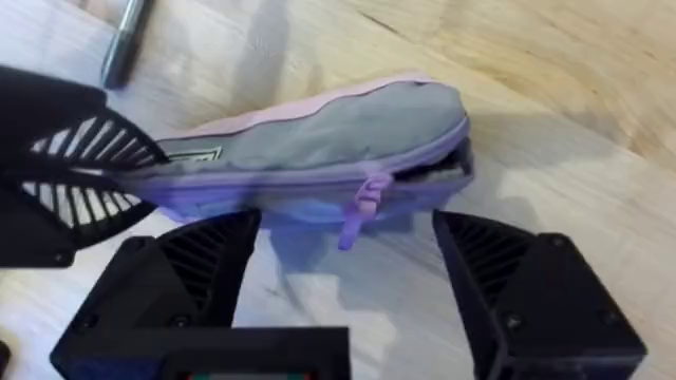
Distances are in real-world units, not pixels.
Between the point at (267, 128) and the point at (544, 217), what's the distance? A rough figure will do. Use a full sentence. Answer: Going straight from the point at (267, 128) to the point at (544, 217) covers 20 cm.
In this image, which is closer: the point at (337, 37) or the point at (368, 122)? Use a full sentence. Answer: Looking at the point at (337, 37) and the point at (368, 122), what sits nearer the lens is the point at (368, 122).
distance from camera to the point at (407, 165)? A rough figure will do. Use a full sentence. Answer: Relative to the camera, the point at (407, 165) sits at a depth of 19 cm.
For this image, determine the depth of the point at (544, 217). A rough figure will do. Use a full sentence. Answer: From where the picture was taken, the point at (544, 217) is about 26 cm away.
